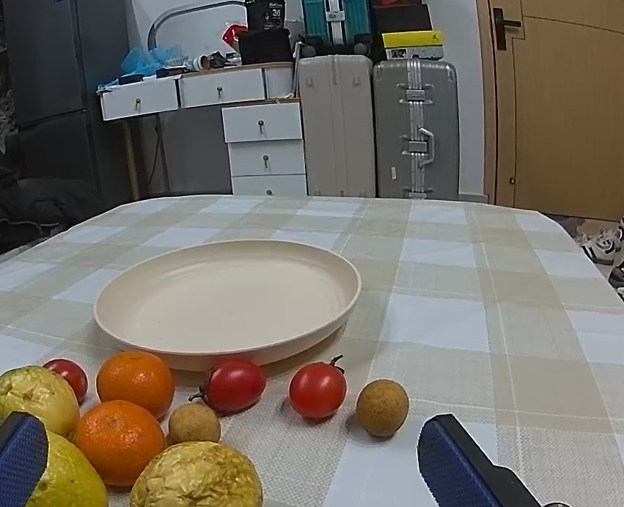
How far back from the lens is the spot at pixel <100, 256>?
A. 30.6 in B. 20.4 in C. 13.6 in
B
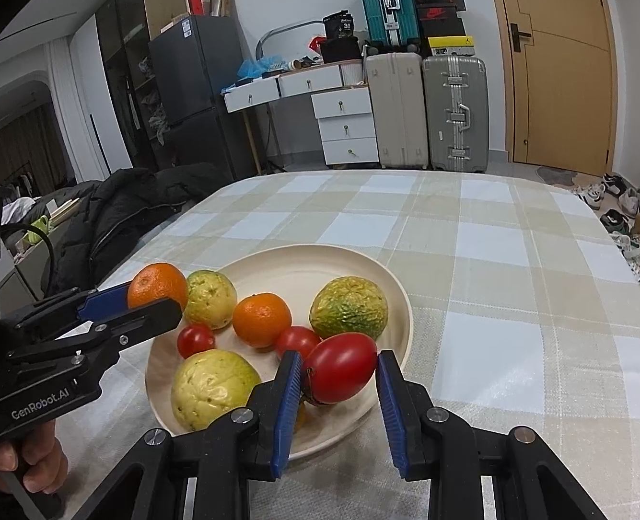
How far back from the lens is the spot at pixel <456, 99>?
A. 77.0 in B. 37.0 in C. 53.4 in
C
